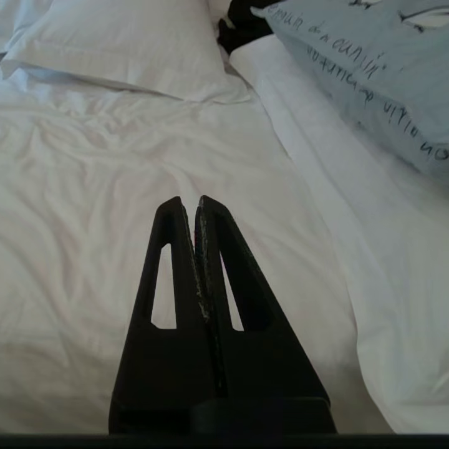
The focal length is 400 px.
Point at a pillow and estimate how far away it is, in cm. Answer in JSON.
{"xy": [131, 42], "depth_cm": 78.0}
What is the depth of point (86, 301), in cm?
40.0
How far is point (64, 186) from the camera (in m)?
0.531
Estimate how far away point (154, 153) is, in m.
0.619
